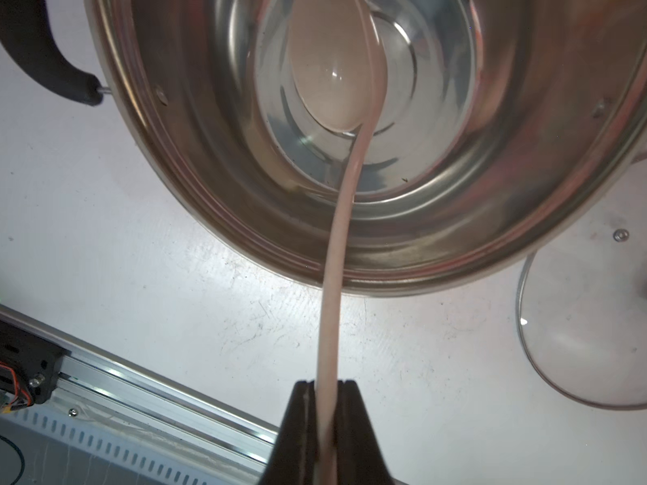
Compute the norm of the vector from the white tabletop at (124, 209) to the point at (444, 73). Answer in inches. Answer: About 12.1 inches
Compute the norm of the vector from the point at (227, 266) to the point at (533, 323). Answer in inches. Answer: About 12.2 inches
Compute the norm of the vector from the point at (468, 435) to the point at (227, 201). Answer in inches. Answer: About 13.7 inches
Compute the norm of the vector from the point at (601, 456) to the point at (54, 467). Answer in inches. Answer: About 25.5 inches
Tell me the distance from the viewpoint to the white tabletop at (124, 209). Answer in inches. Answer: About 10.5 inches
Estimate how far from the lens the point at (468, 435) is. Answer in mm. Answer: About 302 millimeters
